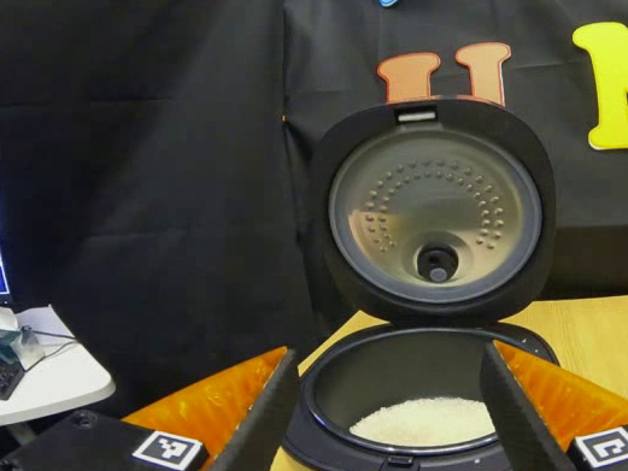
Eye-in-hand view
**Question:** What is the range offset of the point at (x=176, y=374) behind the point at (x=584, y=107)? (Unit: mm) Say it as you would aloud.
**Answer:** Three hundred twenty-five millimetres.

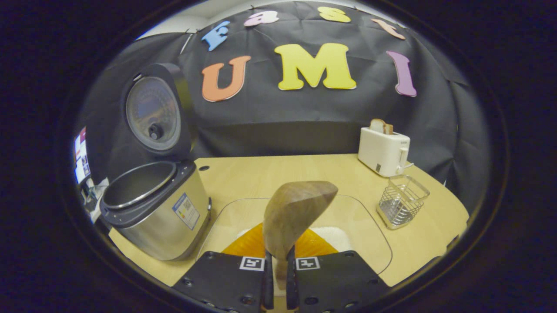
**Question:** What is the range offset of the point at (x=222, y=71) behind the point at (x=392, y=185)? (Unit: mm) Say it as you would aloud.
**Answer:** Three hundred fifty-nine millimetres.

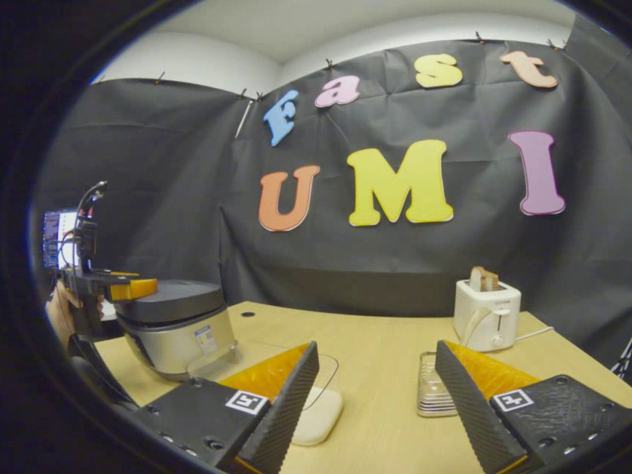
**Question:** What is the range offset of the point at (x=232, y=164) behind the point at (x=576, y=241)? (Unit: mm) Say it as you would aloud.
**Answer:** Eight hundred sixty-one millimetres.

